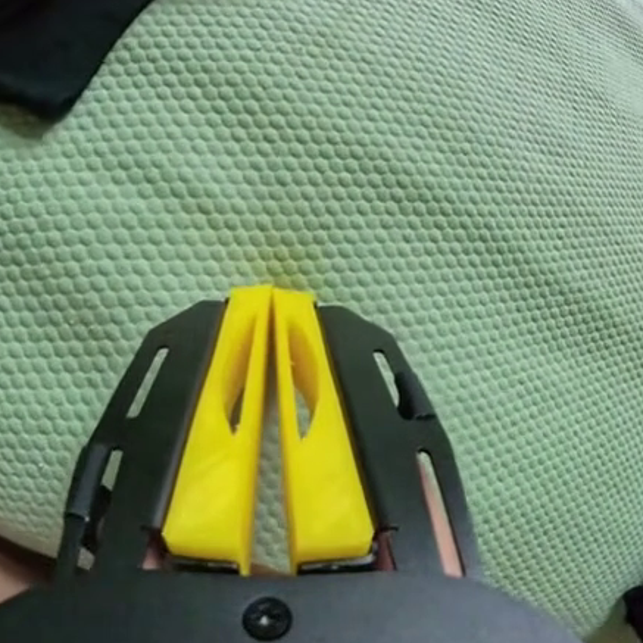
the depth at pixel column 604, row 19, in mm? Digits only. 243
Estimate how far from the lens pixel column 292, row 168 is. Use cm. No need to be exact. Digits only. 17
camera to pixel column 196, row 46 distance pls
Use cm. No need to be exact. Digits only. 15
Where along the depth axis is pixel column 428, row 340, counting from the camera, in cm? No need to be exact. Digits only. 18
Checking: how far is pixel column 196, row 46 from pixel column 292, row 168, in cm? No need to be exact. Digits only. 7
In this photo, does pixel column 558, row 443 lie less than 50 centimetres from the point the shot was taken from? Yes
